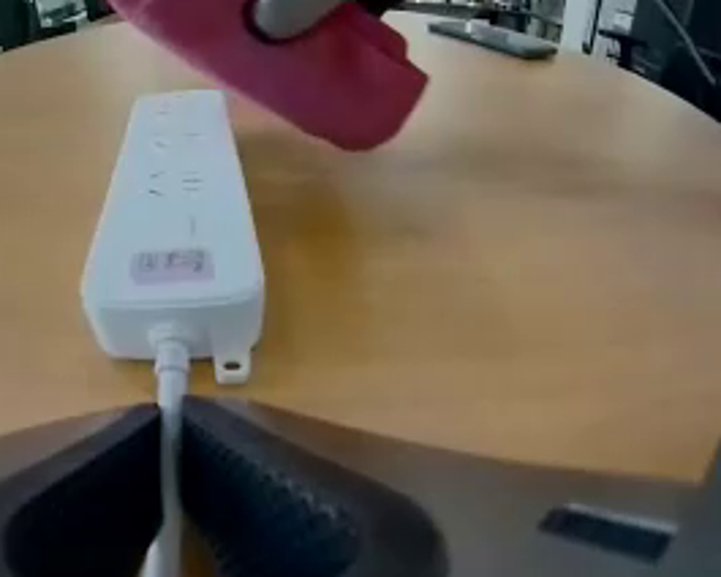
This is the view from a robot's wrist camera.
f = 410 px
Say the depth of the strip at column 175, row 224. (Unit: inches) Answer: 4.9 in
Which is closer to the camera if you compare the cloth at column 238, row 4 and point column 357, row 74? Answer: The cloth at column 238, row 4
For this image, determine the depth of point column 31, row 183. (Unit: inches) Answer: 6.8 in
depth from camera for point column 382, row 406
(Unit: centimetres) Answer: 13.3 cm
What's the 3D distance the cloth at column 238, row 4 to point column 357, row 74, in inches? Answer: 2.5 in
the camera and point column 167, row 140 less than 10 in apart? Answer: Yes
